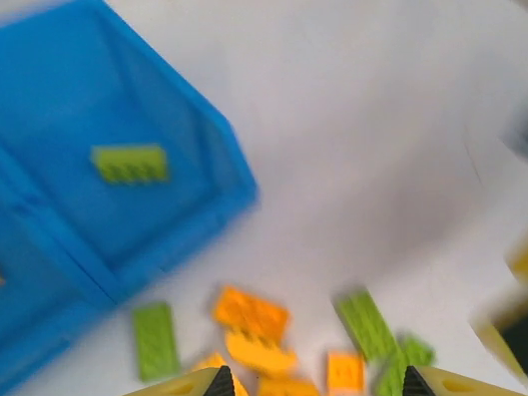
1. vertically in the picture, does the small green lego seen at <153, 318> go down or up to reach the lime green brick seen at <133, 164>?
up
2. If the fingertips moved straight toward the orange lego seen at <240, 310> and could travel 0.63 m, would they fall short of it?
no
3. relative to the lime green brick seen at <133, 164>, is the orange lego seen at <240, 310> left or right in the picture?
right
4. Keeping the orange lego seen at <240, 310> where it is, which way must the small green lego seen at <153, 318> be moved to reach it, right or left?
right
5. Would advancing the gripper 0.6 m along its pointing direction leave the fingertips short of the point level with the lime green brick seen at <133, 164>?
no
